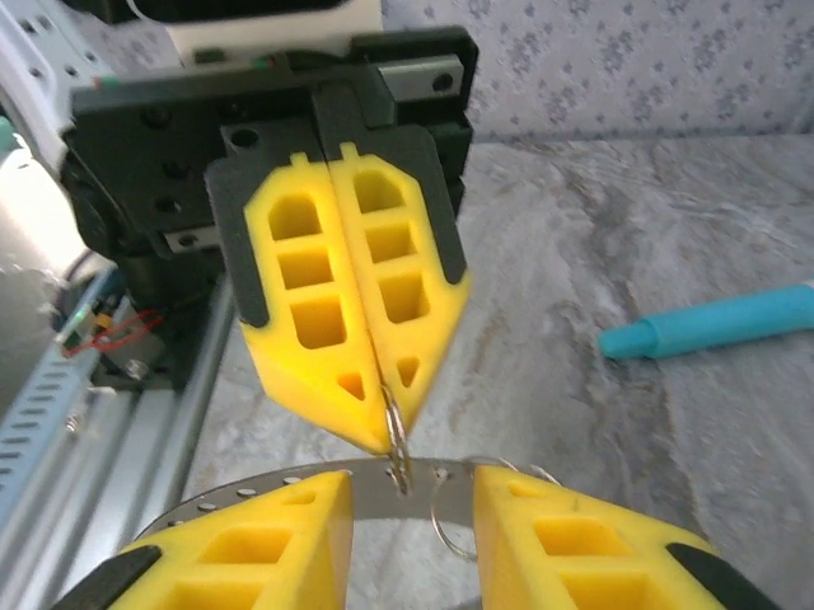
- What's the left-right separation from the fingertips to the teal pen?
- Right 22.5 cm.
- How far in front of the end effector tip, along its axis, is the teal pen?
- About 24.7 cm.
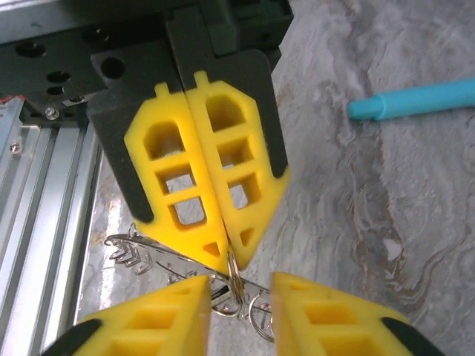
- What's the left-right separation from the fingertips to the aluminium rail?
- Left 19.9 cm.
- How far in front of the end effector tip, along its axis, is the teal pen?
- About 27.8 cm.
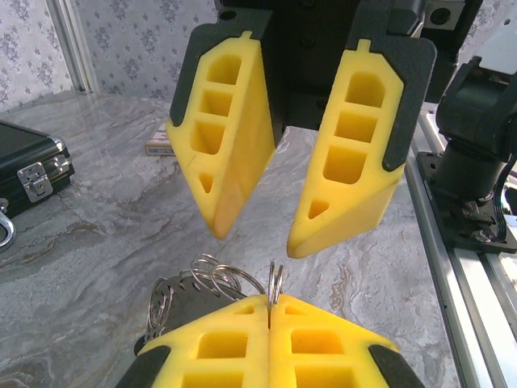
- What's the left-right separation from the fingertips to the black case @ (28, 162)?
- Left 25.5 cm.
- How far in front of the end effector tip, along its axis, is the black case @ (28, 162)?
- About 24.7 cm.
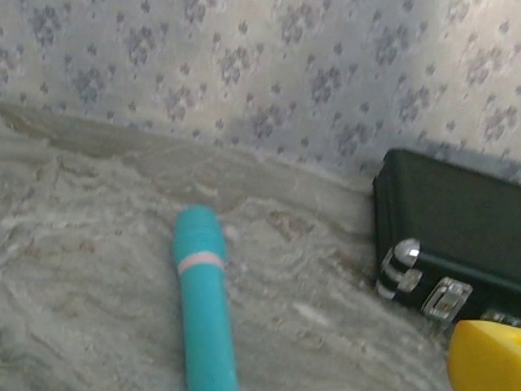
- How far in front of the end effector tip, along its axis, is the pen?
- About 15.3 cm.
